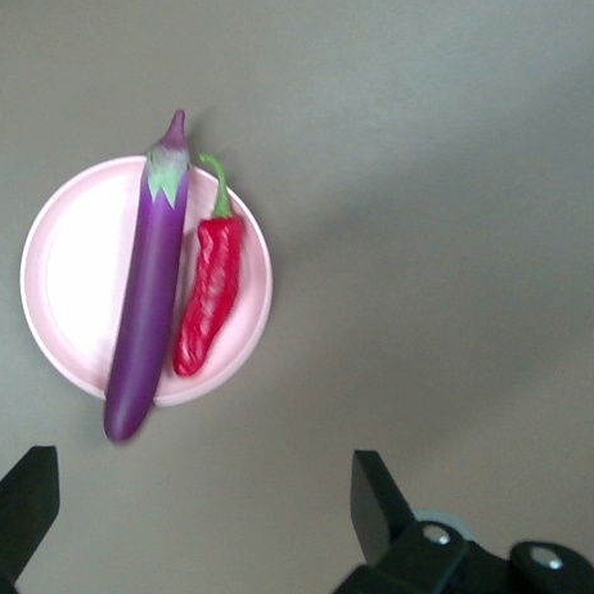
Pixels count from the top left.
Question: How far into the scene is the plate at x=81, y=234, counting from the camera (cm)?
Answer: About 40.6cm.

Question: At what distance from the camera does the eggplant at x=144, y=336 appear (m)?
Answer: The eggplant at x=144, y=336 sits about 0.369m away.

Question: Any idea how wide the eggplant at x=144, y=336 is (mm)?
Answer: Around 35mm across.

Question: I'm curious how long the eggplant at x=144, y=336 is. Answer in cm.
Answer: Approximately 25.0cm.

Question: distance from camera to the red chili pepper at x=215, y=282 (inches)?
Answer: The camera is 15.3in from the red chili pepper at x=215, y=282.

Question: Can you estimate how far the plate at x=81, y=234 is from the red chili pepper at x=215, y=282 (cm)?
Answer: It's about 11.8cm.

